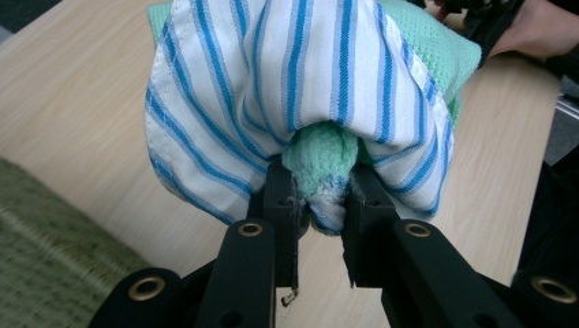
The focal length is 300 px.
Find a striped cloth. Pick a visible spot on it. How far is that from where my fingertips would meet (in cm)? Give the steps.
Where the fingertips would meet: pixel (316, 181), depth ~ 11.2 cm
Striped cloth: pixel (271, 66), depth ~ 7.8 cm
Forward = object depth - fingertip depth = 7.8 - 11.2 = -3.4 cm
Right of the fingertips ~ -1.5 cm
Down from the fingertips ~ -3.2 cm
Distance = sqrt(forward**2 + right**2 + down**2) = sqrt((-3.4)**2 + (-1.5)**2 + (-3.2)**2) = 4.9 cm
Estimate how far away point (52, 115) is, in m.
0.305
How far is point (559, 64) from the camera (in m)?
0.374
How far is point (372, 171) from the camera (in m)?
0.094
